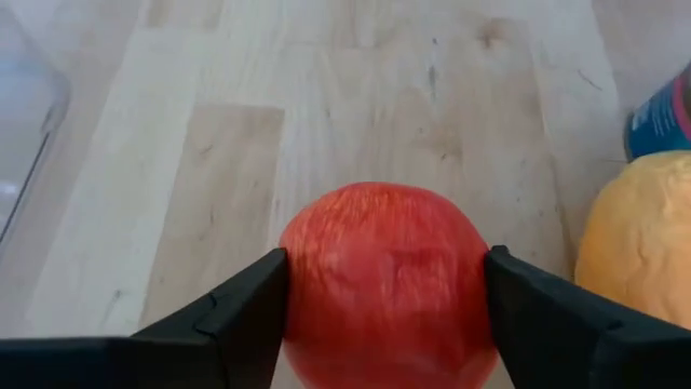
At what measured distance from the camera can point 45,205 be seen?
14.8cm

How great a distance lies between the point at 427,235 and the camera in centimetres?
9.4

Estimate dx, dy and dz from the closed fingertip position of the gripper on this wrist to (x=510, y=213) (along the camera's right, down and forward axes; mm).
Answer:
(62, -12, 47)

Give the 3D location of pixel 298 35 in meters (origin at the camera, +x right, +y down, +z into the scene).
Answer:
(-0.026, -0.086, 0.183)

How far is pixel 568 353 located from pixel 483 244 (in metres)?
0.041

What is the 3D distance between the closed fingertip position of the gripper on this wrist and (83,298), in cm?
12.1

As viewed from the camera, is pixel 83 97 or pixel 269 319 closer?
pixel 269 319

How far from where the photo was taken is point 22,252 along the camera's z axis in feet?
0.464

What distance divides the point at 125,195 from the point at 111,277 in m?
0.035

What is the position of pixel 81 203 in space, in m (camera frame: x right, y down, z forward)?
(-0.115, 0.002, 0.149)

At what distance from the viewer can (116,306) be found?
138 mm

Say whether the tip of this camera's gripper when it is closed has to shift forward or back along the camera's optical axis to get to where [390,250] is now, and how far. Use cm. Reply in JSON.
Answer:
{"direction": "back", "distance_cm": 1.9}

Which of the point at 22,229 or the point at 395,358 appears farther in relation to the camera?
the point at 22,229

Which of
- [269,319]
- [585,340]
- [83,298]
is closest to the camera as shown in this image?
[585,340]

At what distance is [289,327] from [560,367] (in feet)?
0.206

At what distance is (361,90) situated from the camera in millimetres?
174

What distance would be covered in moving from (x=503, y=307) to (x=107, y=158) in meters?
0.169

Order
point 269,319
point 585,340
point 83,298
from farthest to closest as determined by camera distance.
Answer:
point 83,298 > point 269,319 > point 585,340

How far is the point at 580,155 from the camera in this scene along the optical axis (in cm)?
16.6

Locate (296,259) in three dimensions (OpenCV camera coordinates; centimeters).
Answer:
(-1.4, 1.7, 9.7)

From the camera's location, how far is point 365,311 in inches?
3.42

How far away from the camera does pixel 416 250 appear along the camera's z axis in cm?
9.2

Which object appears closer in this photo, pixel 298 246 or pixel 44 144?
pixel 298 246

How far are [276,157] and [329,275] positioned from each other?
3.35 inches

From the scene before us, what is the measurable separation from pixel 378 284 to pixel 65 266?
134 mm

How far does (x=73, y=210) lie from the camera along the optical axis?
0.148 metres

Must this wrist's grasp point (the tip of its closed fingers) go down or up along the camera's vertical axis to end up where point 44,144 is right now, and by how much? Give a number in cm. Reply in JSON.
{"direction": "up", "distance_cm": 4.3}
